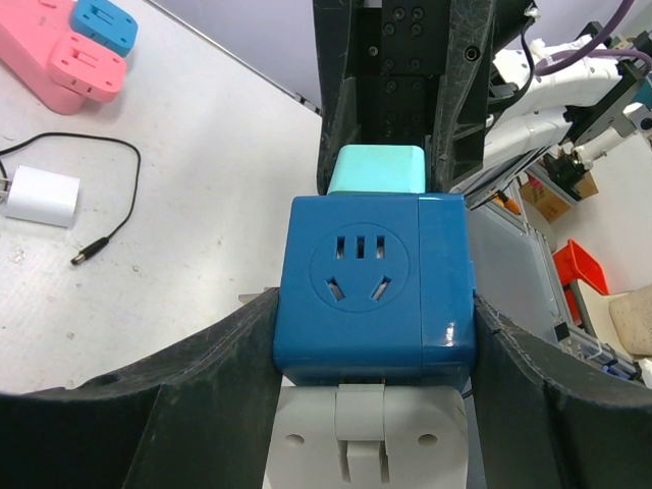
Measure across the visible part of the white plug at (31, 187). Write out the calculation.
Real span ≈ 4.1 cm
Endpoints: (26, 219), (35, 169)
Span in the image = √((35 − 26)² + (219 − 169)²) = 51 px
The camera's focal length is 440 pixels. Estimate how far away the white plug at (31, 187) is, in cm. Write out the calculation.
Distance from the camera = focal length × real span ÷ span in the image = 440 × 4.1 ÷ 51 = 35.4 cm
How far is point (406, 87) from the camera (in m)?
0.251
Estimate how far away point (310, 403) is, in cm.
12.8
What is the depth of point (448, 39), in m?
0.237
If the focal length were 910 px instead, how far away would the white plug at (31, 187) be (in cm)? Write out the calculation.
Distance from the camera = focal length × real span ÷ span in the image = 910 × 4.1 ÷ 51 = 73.2 cm
